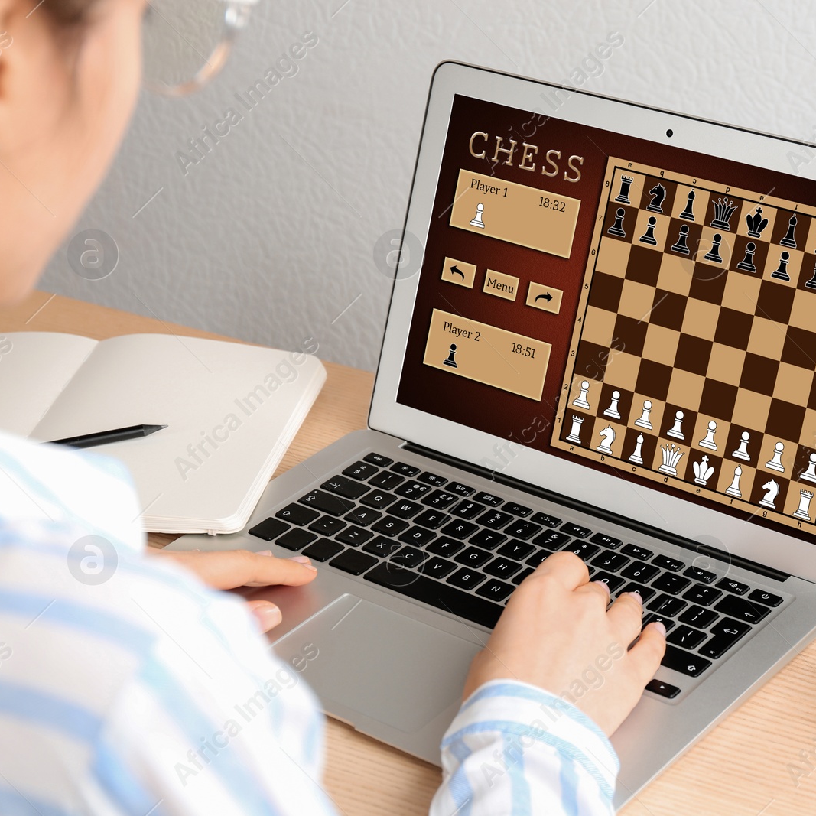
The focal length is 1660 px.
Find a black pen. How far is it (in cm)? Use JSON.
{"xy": [109, 436], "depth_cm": 94.1}
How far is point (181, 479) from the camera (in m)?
0.910
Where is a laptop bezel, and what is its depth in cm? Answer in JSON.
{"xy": [613, 487], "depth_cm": 90.5}
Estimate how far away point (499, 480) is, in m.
0.938
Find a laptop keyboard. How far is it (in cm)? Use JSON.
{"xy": [500, 556], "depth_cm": 86.5}
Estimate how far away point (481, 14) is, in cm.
122.0
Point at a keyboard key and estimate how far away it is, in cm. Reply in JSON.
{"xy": [436, 593], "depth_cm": 83.5}
